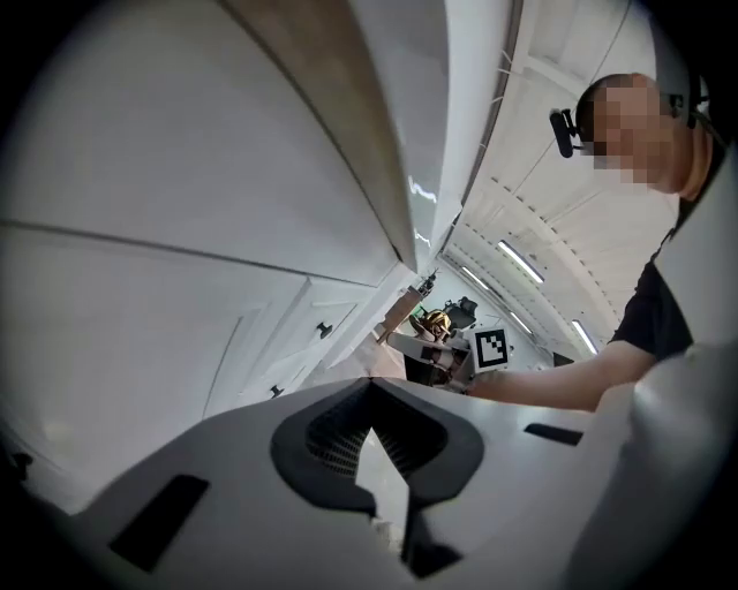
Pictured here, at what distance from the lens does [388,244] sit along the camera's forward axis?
291mm

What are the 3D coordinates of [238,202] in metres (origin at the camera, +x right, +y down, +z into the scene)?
(-0.061, -0.043, 0.064)

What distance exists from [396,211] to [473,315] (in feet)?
8.63

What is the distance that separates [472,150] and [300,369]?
2.60 metres

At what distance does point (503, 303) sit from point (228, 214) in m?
7.18

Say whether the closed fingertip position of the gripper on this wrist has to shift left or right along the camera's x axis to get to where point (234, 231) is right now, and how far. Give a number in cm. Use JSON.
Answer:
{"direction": "left", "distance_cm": 7.6}

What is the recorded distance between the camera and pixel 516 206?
2.20m

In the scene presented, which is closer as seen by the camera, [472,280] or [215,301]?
[215,301]

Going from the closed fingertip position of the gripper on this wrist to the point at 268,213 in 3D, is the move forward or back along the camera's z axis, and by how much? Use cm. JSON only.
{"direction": "back", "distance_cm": 2.8}

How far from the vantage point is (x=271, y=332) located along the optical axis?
17.5cm

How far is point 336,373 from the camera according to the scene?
110.0 cm

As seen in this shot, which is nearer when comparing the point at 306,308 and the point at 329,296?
the point at 306,308

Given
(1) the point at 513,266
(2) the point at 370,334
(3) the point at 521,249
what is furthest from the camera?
(1) the point at 513,266

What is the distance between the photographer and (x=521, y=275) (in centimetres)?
379.2

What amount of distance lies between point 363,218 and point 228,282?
134 millimetres

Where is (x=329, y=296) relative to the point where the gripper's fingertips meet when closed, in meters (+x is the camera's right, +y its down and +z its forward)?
(-0.065, -0.051, 0.130)

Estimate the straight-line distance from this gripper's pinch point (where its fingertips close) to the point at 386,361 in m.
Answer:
1.78

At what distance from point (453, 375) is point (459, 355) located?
3.2cm

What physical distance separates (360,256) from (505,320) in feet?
23.70

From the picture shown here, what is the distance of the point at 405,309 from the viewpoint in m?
1.91

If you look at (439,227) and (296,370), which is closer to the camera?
(296,370)

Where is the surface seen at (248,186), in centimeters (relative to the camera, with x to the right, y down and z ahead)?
(-5.6, -5.0, 6.3)

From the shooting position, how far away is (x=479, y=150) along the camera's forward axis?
167.8 centimetres

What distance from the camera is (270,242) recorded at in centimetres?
9.7

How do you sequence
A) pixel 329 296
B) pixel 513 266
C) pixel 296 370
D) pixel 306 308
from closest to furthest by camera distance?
pixel 306 308
pixel 329 296
pixel 296 370
pixel 513 266

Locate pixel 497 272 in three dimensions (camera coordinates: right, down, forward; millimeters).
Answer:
(4075, -718, 4829)

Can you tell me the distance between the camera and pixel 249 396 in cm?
25.3
